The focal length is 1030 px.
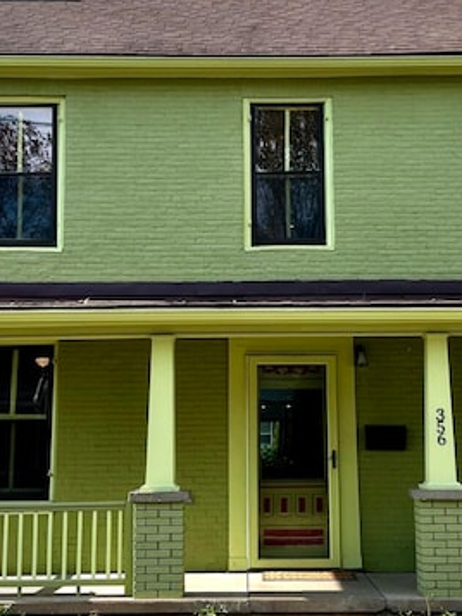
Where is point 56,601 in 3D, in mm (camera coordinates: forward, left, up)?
(9059, 1505, -2523)

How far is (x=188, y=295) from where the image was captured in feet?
35.0

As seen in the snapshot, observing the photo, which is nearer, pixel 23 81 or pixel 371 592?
pixel 371 592

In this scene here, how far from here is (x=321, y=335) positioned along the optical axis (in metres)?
10.2

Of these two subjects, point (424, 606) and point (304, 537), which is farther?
point (304, 537)

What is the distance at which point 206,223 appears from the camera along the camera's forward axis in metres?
11.0

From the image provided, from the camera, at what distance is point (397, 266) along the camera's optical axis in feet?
35.7

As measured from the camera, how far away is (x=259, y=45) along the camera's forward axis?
447 inches

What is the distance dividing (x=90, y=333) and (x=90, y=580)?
2290 millimetres

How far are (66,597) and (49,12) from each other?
7.10 metres

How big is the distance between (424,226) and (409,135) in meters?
1.04

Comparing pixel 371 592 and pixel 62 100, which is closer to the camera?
pixel 371 592

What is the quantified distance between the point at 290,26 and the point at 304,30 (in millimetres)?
230

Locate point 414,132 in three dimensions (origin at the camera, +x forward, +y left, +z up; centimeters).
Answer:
(1111, -201, 193)

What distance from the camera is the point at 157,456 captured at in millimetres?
9338

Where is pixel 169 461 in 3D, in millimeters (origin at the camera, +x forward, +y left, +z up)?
(9344, 546, -1374)

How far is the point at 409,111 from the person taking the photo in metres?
11.1

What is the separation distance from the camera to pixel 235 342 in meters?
11.0

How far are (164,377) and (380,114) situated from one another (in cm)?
391

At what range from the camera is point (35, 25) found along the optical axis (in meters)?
12.1

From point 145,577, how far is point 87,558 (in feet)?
5.90
